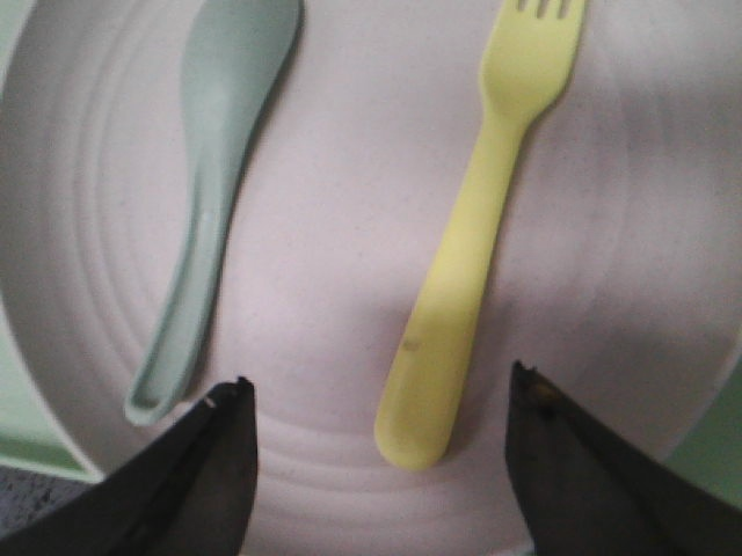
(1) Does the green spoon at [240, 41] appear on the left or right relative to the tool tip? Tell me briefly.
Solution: To line up with the green spoon at [240, 41], the gripper must shift left.
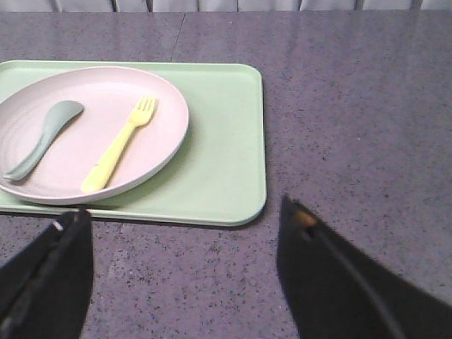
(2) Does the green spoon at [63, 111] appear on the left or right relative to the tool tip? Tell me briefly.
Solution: To line up with the green spoon at [63, 111], the gripper must shift left.
